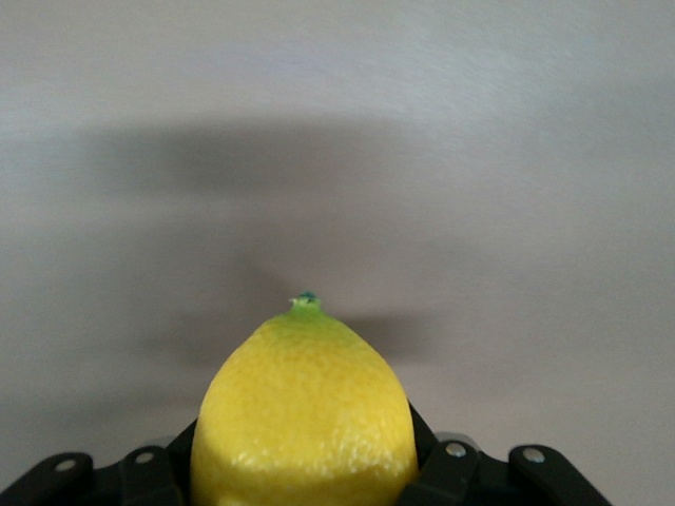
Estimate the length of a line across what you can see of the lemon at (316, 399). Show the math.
Physical span ≈ 5.6 cm
Edge pixels: (204, 399), (406, 399)
Apparent span = 406 − 204 = 202 px
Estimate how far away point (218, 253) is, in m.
0.188
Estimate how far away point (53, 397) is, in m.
0.212
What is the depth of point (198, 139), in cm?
17.3
